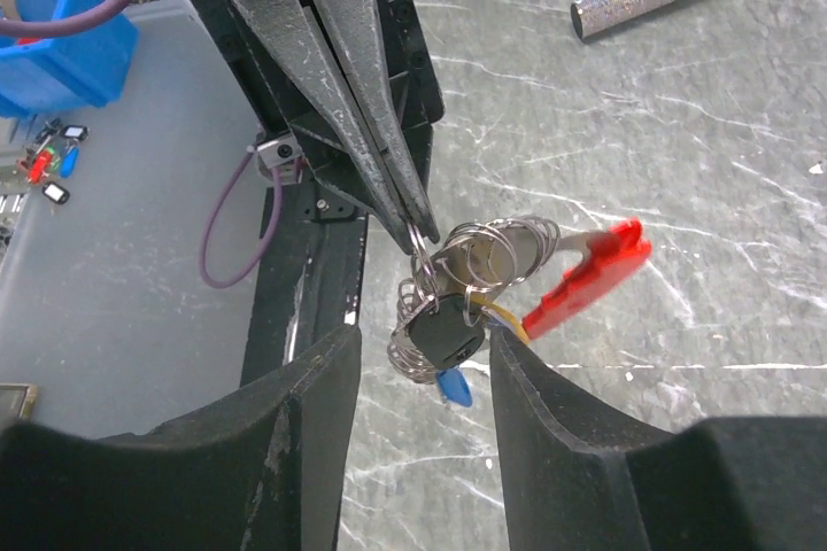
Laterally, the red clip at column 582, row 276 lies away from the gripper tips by 5.9 cm right.
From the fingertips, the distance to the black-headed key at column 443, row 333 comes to 0.6 cm.
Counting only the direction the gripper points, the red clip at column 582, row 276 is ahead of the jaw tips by 3.9 cm.
